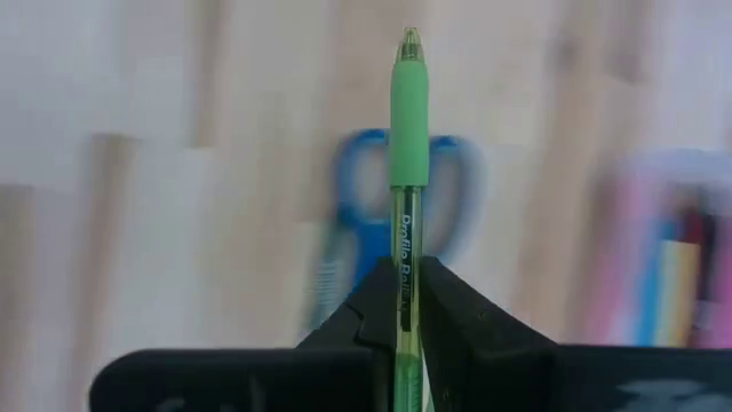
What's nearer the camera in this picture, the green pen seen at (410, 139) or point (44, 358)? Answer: green pen seen at (410, 139)
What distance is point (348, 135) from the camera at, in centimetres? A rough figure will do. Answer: 18
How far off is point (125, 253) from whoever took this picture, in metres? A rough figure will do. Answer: 0.16
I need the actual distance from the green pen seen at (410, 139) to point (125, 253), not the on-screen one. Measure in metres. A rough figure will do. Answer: 0.13
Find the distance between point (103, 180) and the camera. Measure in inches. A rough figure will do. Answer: 6
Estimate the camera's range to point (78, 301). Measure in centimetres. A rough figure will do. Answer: 15
